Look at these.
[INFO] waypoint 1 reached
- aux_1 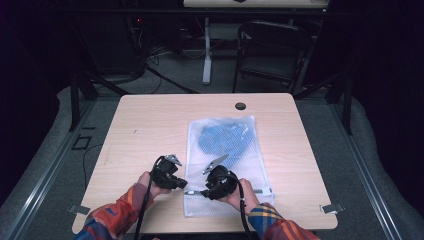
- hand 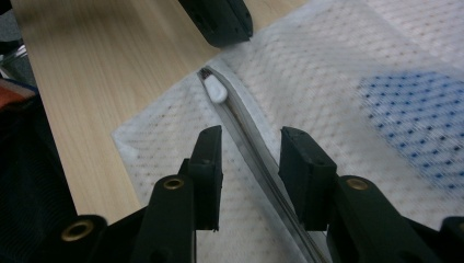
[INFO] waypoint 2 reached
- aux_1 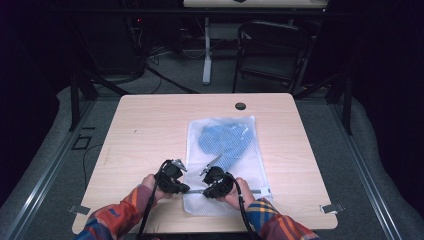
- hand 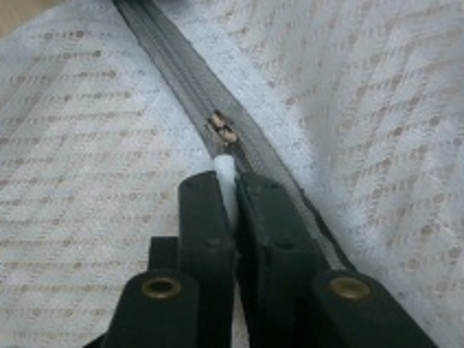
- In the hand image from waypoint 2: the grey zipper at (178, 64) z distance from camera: 124 mm
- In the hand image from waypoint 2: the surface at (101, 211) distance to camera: 120 mm
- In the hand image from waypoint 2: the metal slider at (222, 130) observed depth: 117 mm
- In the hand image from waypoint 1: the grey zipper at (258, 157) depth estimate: 140 mm
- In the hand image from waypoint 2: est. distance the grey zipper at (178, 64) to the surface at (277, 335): 79 mm
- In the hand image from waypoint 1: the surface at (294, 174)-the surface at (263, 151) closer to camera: the surface at (294, 174)
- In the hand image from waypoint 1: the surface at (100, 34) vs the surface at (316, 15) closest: the surface at (316, 15)
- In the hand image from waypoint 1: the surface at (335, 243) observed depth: 67 mm
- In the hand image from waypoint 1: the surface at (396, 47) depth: 144 mm
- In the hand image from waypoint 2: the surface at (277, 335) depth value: 67 mm
